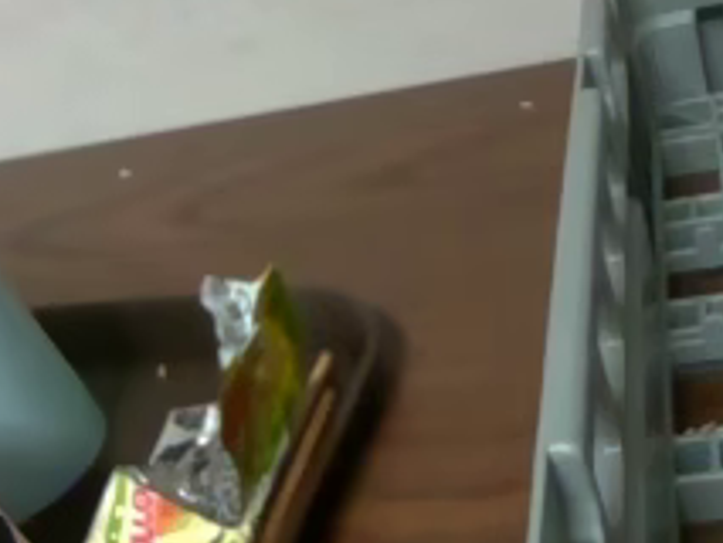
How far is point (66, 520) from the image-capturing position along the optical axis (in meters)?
0.397

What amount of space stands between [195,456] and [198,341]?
123 millimetres

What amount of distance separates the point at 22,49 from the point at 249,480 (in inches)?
15.86

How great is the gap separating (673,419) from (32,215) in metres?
0.402

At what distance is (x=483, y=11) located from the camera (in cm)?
59.3

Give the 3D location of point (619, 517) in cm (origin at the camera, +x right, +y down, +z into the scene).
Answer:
(5.3, 5.1, 22.3)

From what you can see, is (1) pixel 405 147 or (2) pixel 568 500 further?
(1) pixel 405 147

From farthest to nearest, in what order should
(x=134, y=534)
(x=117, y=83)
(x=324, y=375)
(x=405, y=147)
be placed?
(x=117, y=83) → (x=405, y=147) → (x=324, y=375) → (x=134, y=534)

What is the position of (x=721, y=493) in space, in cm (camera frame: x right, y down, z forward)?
(9.9, 6.2, 29.6)

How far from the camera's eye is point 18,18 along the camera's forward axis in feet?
2.152

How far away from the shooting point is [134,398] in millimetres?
448

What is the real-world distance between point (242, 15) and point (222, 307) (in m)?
0.311

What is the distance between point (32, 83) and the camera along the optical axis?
0.677 metres

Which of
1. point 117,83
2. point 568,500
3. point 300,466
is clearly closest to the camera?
point 568,500

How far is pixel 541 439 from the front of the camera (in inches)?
8.08

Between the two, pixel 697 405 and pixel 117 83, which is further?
pixel 117 83

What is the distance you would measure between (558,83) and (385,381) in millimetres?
238

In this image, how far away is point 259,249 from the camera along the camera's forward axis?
0.521 metres

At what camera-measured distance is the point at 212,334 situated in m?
0.463

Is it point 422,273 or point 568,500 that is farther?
point 422,273

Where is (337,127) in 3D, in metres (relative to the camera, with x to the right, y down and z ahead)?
(-0.011, -0.079, 0.610)

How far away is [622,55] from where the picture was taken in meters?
0.404

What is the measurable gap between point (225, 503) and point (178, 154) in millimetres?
334
